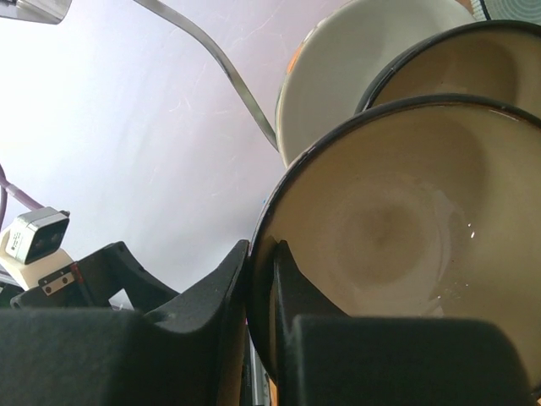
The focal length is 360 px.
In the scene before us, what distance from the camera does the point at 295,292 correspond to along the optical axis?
9.0 cm

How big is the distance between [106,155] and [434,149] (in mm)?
630

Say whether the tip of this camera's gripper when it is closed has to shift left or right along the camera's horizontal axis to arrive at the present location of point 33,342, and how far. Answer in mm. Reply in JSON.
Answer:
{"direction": "left", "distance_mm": 18}

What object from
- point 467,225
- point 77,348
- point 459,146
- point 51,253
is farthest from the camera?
point 51,253

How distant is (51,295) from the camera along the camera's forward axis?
323 mm

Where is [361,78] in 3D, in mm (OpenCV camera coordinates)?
(61, -84, 243)

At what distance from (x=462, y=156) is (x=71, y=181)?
0.696 m

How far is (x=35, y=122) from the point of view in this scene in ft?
2.032

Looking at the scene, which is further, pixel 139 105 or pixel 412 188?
pixel 139 105

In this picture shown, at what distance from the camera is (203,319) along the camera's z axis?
0.069 meters

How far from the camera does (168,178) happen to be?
691mm

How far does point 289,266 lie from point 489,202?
105 millimetres

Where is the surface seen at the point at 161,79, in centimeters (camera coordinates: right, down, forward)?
(-17.9, -20.5, 60.0)

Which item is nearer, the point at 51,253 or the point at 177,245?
the point at 51,253

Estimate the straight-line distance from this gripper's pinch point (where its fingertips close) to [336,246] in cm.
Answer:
3.5

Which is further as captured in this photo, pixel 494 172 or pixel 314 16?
pixel 314 16

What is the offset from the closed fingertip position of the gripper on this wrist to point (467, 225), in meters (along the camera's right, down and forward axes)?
(0.094, -0.008, 0.017)

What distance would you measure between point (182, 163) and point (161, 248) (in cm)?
20.2

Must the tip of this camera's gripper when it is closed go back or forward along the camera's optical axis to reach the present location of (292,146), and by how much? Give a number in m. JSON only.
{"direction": "forward", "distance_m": 0.086}

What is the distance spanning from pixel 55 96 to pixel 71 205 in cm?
21.0

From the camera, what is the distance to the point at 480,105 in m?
0.128

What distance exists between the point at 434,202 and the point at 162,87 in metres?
0.546

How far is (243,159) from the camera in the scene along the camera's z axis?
2.229 feet

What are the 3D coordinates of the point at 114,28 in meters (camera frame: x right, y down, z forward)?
(-0.240, -0.269, 0.558)

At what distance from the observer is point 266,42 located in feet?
1.907

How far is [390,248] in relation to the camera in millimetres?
169

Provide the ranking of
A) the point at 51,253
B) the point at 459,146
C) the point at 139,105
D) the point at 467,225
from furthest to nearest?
the point at 139,105
the point at 51,253
the point at 467,225
the point at 459,146
